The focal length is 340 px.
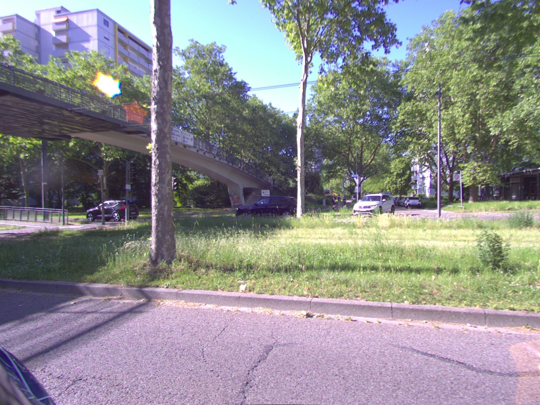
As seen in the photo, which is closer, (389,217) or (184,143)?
(389,217)

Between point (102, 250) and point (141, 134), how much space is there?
12847 millimetres

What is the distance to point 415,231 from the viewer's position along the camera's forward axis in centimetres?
1225

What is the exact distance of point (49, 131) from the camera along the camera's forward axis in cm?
1774

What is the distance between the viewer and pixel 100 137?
1996cm

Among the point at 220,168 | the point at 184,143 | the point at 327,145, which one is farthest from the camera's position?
the point at 327,145

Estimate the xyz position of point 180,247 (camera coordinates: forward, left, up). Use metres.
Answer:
(6.18, 1.61, -0.79)

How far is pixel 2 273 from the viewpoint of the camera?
6.60m

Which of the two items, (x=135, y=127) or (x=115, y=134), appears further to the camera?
(x=115, y=134)

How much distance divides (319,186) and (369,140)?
12121 mm

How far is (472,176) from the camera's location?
3592 centimetres

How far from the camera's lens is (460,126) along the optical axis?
32742 millimetres

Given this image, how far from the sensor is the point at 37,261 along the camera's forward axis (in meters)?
7.64

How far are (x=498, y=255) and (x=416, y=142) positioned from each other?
119 ft

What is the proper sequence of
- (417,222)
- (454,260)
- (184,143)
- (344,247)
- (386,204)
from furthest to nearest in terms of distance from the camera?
(184,143), (386,204), (417,222), (344,247), (454,260)

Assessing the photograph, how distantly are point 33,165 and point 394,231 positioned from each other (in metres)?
53.5

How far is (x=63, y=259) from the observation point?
744cm

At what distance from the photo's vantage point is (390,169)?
246ft

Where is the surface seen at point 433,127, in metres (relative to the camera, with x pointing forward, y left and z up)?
(38.48, -19.07, 8.46)

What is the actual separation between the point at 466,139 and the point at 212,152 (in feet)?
86.3

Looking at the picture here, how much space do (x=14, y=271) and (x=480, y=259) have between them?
8.86m

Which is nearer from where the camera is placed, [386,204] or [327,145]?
[386,204]

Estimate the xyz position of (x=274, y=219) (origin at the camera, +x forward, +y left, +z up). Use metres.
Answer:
(17.64, -0.26, -0.85)
